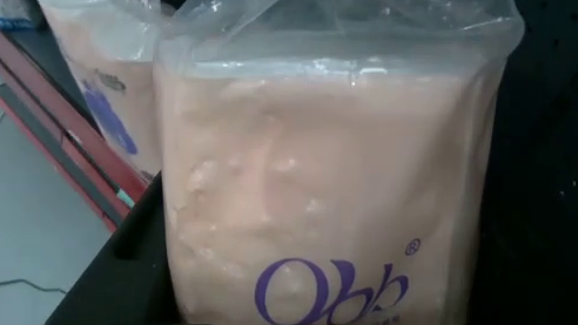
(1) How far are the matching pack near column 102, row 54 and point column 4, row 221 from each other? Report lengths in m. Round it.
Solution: 1.44m
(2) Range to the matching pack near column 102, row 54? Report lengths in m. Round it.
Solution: 0.27m
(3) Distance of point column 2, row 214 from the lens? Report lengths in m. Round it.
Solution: 1.37m
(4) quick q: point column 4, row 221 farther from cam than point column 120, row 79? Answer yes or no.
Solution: Yes
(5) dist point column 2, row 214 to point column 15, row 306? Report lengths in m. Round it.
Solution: 0.33m
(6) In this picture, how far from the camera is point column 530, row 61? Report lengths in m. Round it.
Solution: 0.36m
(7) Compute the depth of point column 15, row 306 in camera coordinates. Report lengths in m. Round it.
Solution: 1.28m
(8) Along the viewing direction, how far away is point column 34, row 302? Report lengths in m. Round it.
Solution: 1.30m
